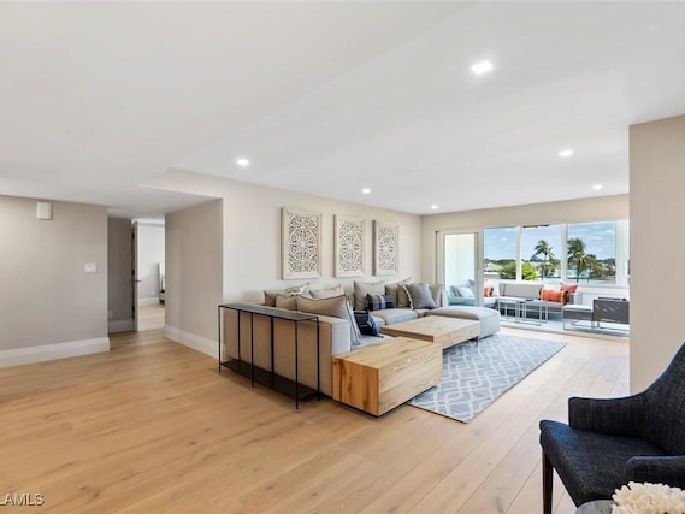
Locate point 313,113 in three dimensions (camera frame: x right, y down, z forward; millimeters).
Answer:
(-216, -1073, 2514)

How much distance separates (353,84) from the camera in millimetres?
2092

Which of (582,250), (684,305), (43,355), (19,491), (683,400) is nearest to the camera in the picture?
(683,400)

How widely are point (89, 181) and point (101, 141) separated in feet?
4.58

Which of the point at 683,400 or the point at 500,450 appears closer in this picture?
the point at 683,400

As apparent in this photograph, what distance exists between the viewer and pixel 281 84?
170cm

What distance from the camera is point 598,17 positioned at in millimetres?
1489

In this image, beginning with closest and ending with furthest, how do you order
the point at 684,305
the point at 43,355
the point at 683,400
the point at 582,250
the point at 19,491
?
the point at 683,400
the point at 19,491
the point at 684,305
the point at 43,355
the point at 582,250

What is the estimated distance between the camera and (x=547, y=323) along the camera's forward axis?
683cm

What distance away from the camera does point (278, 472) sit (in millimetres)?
2060

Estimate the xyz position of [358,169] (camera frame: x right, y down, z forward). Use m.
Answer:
(0.19, -1.06, 4.05)

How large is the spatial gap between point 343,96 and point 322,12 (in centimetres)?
107

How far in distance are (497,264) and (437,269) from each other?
5.32 ft

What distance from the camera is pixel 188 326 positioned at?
203 inches

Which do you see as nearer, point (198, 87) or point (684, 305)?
point (198, 87)

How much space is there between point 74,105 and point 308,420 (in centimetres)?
264

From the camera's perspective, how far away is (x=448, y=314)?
5488 mm

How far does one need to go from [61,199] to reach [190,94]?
152 inches

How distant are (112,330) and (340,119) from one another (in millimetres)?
5985

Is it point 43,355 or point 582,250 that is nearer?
point 43,355

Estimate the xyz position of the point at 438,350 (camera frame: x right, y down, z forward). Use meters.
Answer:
(0.98, 0.96, 3.41)

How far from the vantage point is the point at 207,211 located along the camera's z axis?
183 inches

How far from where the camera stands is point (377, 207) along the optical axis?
6814 mm
